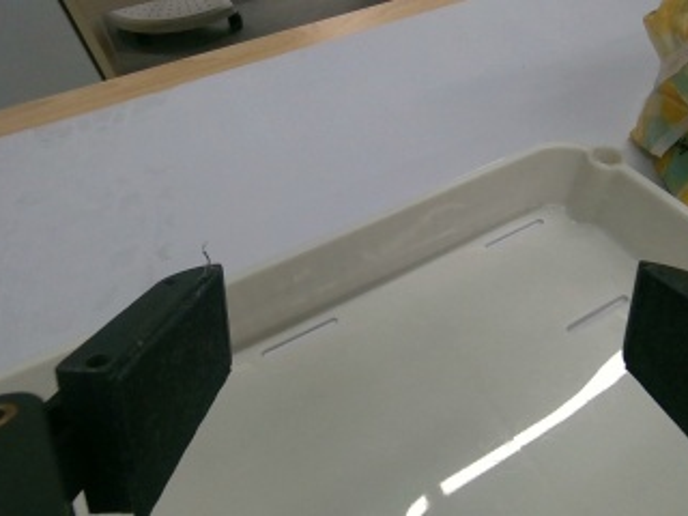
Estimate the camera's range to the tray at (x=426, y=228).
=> 21.3 cm
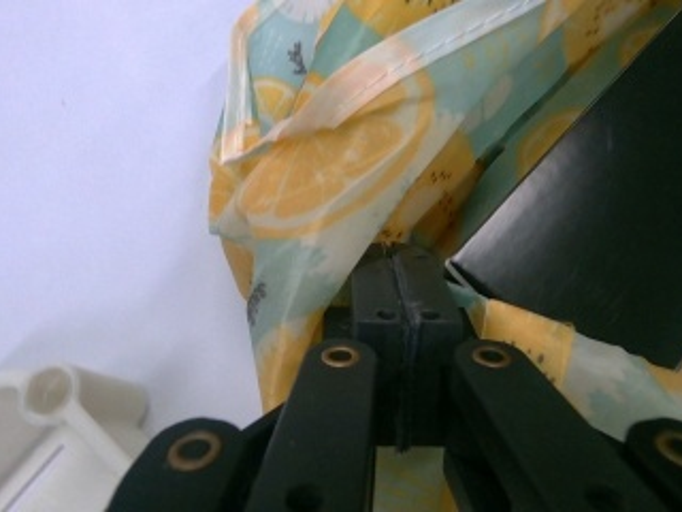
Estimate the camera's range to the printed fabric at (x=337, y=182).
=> 9.3 cm
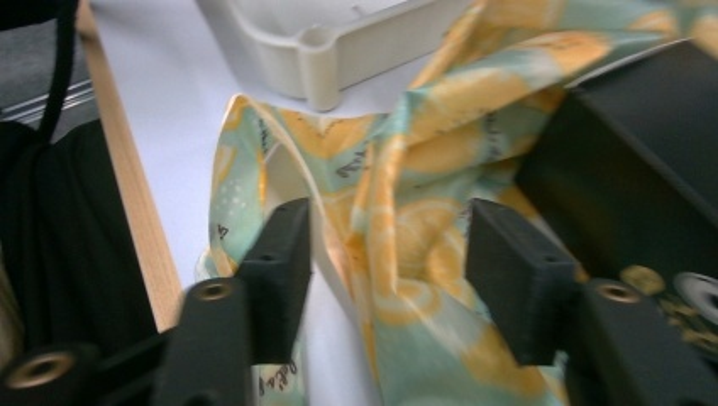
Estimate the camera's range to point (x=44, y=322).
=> 20.3 cm
